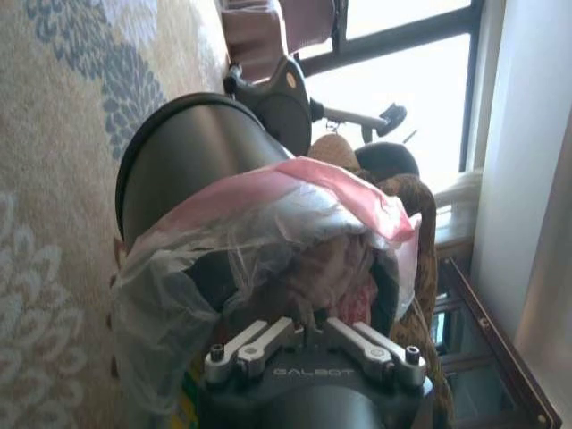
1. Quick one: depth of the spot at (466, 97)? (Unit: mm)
I'd say 3083 millimeters.
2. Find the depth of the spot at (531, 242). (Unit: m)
Somewhere near 2.40 meters.
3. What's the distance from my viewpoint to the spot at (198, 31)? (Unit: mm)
Looks like 1454 millimeters.
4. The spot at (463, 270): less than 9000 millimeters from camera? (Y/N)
Y
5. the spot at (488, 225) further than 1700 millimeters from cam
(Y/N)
Y
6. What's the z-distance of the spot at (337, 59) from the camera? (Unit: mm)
Roughly 2853 millimeters.
